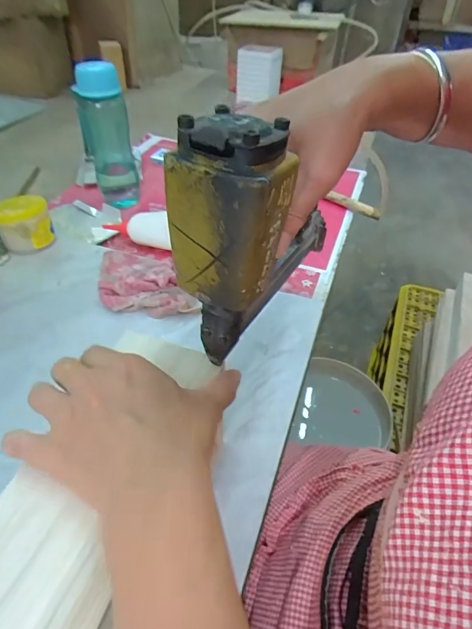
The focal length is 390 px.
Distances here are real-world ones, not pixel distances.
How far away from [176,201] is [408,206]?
6.256 ft

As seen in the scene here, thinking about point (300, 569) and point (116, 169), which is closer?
point (300, 569)

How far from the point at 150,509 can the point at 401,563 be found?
0.360ft

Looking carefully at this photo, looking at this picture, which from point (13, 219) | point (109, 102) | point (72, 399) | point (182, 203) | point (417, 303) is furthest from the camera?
point (417, 303)

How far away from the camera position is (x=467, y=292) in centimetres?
78.2

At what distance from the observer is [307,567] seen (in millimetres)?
340

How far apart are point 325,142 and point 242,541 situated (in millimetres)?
313

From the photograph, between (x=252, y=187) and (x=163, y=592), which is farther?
(x=252, y=187)

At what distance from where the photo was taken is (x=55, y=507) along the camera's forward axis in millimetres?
222

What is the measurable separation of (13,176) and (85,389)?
807mm

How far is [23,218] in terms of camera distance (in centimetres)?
56.8

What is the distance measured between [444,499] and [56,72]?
161.1 centimetres

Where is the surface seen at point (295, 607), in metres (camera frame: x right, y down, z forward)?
(0.049, 0.241, 0.322)

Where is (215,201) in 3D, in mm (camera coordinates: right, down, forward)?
(-10, -57, 196)

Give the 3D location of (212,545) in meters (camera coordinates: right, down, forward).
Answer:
(-0.010, 0.099, 0.169)

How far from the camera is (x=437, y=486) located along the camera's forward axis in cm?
16.6

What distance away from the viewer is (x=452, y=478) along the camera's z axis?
0.538 feet

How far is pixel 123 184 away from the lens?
0.78 m

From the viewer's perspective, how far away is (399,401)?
35.43 inches

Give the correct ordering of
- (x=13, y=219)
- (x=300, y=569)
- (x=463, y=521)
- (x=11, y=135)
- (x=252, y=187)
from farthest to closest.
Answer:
(x=11, y=135) → (x=13, y=219) → (x=300, y=569) → (x=252, y=187) → (x=463, y=521)

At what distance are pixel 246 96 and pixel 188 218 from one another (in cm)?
117.5

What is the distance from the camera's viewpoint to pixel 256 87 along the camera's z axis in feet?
3.94

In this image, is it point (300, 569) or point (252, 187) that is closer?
point (252, 187)
